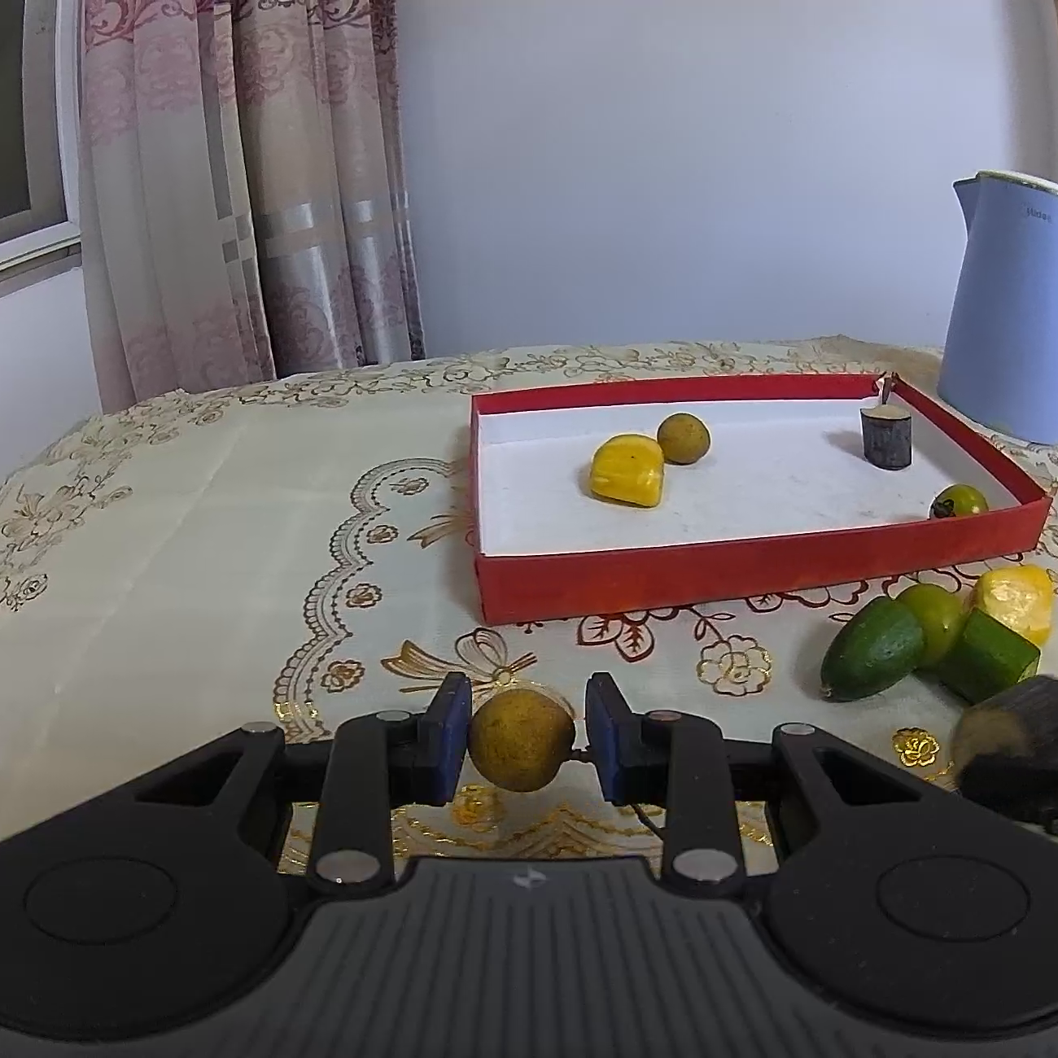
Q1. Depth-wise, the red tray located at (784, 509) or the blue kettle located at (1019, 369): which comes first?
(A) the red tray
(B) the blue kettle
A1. (A)

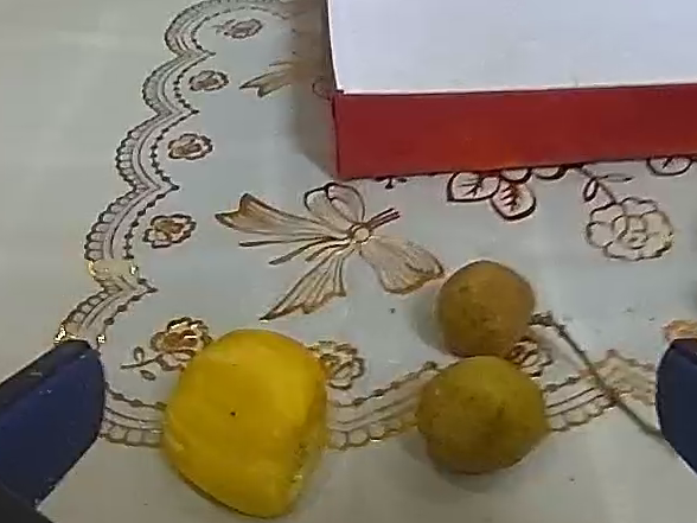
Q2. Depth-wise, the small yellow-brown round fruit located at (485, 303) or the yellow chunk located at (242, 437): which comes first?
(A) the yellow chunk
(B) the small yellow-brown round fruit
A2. (A)

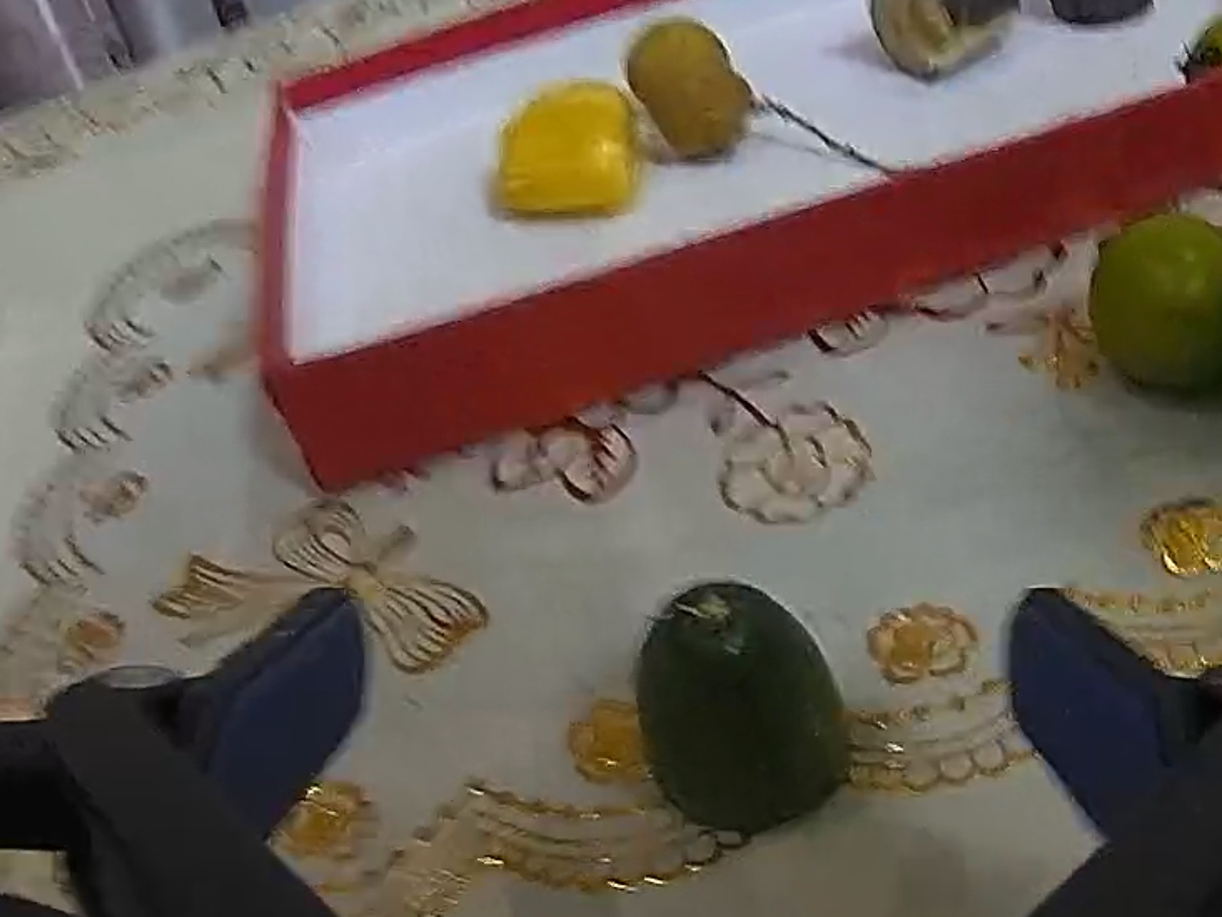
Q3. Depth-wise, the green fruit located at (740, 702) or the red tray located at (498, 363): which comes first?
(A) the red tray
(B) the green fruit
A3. (B)

